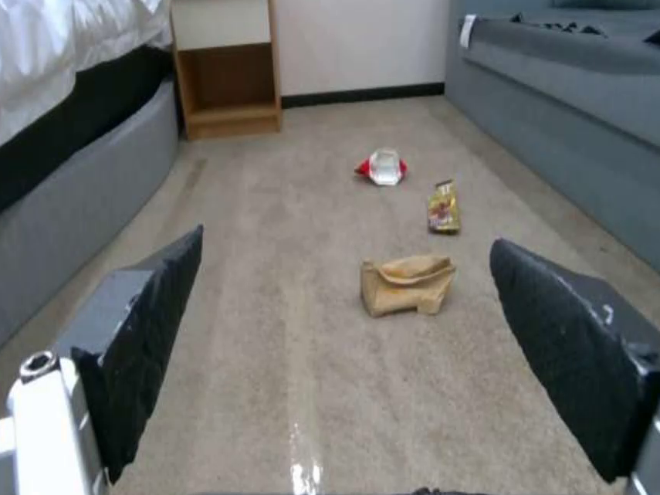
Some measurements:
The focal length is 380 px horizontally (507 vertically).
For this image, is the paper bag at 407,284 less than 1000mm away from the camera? Yes.
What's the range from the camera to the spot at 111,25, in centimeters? Around 97.9cm.
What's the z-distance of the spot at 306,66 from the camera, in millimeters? Around 1826mm.
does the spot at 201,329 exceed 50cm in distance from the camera Yes.
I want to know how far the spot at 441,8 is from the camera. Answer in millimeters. Around 1791mm.
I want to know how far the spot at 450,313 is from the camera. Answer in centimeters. Around 72.2cm.
